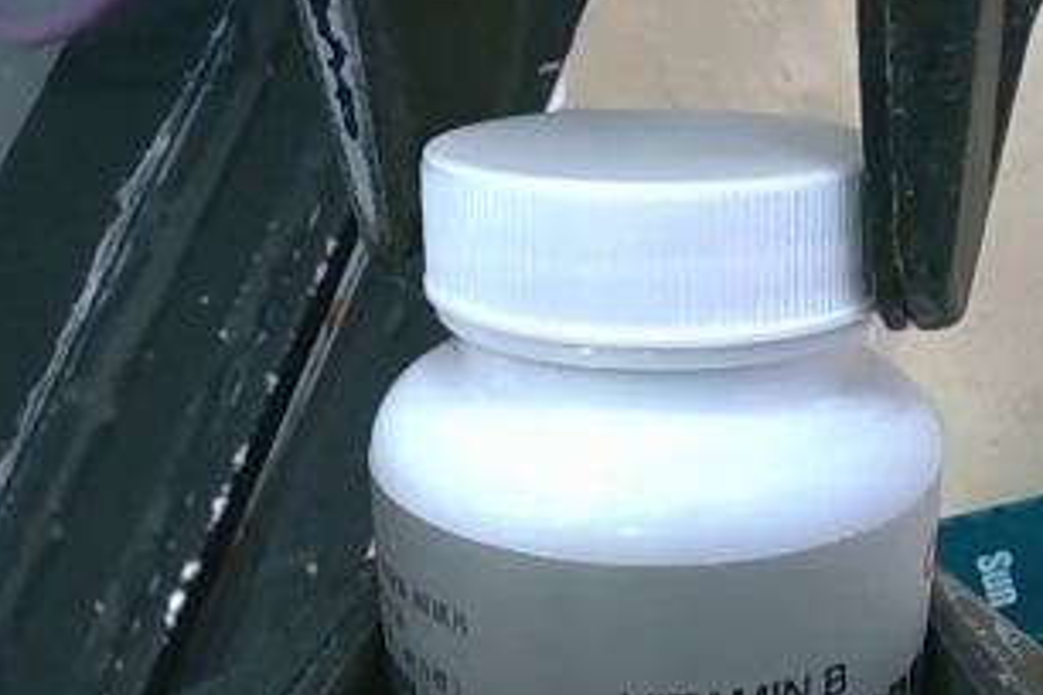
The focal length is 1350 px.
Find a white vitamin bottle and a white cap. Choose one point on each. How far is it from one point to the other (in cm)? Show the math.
White vitamin bottle: at (656, 485), depth: about 9.9 cm
White cap: at (581, 229), depth: about 9.7 cm
Difference in the image plane: about 1.9 cm
Depth difference = 9.9 - 9.7 = 0.2 cm
Straight-line distance = sqrt(difference in the image plane^2 + depth difference^2) = sqrt(1.9^2 + 0.2^2) = 1.9 cm
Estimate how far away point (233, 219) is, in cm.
36.5
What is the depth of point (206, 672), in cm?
33.5
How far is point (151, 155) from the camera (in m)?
0.374
